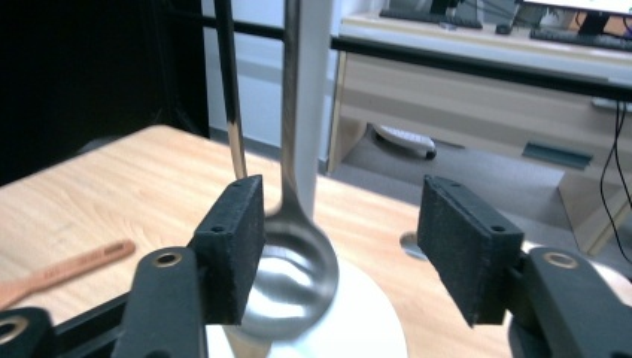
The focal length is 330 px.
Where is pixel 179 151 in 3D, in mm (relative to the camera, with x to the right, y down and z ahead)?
(-244, -50, 582)

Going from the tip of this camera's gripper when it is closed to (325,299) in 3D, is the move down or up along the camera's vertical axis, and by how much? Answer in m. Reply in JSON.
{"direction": "down", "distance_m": 0.054}

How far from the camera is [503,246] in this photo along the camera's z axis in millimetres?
70

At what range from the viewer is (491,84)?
3.880ft

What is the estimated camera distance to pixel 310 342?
0.290m

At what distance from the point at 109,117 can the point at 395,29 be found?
1337 millimetres

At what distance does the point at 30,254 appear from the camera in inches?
14.20

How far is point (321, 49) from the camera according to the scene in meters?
0.149

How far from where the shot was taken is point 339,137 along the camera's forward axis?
160.1 cm

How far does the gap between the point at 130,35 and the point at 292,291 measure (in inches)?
64.53

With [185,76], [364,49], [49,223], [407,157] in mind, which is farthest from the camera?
[407,157]

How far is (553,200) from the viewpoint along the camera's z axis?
159.4cm

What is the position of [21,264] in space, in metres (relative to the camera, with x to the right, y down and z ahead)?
(-0.316, 0.093, 0.347)

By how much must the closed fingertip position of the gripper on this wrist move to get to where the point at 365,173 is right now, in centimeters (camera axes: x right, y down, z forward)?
(25.5, -3.3, 157.7)

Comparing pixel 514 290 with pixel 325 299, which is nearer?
pixel 514 290

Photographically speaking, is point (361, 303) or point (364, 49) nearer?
point (361, 303)

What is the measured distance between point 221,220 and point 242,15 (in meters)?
1.602

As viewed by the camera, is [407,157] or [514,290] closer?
[514,290]

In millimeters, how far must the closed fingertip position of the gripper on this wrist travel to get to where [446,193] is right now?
35

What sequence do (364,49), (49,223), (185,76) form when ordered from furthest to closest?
(185,76) > (364,49) > (49,223)

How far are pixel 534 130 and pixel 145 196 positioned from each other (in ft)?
4.247

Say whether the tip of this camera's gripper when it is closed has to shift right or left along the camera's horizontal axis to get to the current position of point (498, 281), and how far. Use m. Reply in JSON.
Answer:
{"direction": "right", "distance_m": 0.033}

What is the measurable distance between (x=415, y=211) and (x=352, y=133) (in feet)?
4.462

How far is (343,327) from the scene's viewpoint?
304 millimetres

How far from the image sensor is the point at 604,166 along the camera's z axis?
113.8 cm

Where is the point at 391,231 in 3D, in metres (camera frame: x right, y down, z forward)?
(0.103, 0.072, 0.441)

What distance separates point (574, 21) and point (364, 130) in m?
1.104
